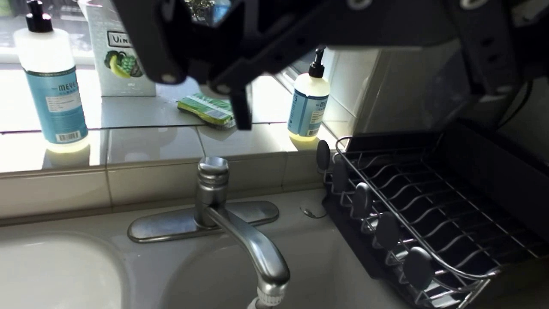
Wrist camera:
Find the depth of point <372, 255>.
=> The camera is 42 centimetres from point <372, 255>.
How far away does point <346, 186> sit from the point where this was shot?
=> Roughly 47 centimetres.
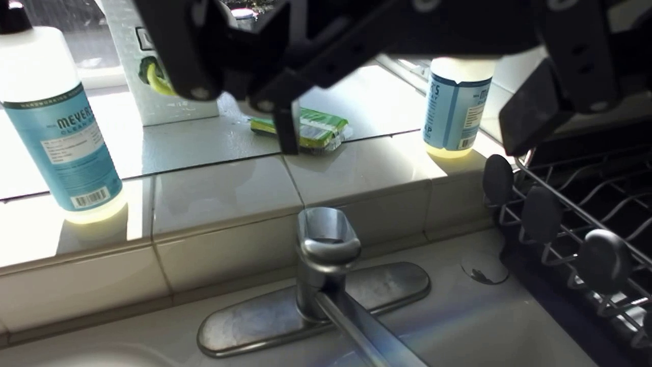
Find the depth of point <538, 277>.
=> The camera is 32 centimetres from point <538, 277>.
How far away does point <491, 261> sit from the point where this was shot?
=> Roughly 36 centimetres.
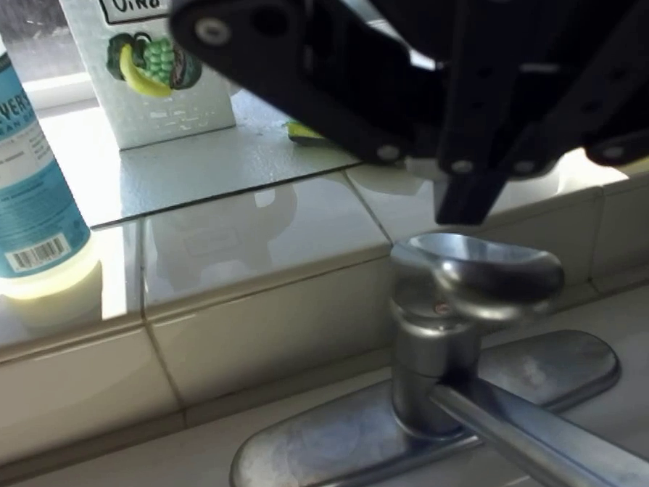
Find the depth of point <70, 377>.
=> The camera is 29 centimetres from point <70, 377>.
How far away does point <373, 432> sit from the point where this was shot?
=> Roughly 28 centimetres.
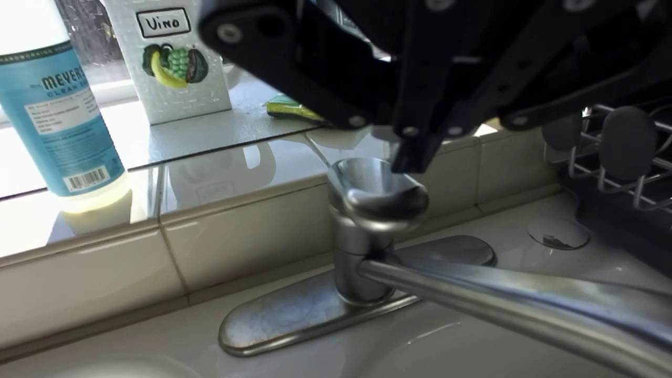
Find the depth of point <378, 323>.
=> The camera is 28 centimetres from point <378, 323>.
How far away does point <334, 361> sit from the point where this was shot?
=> Roughly 26 centimetres.
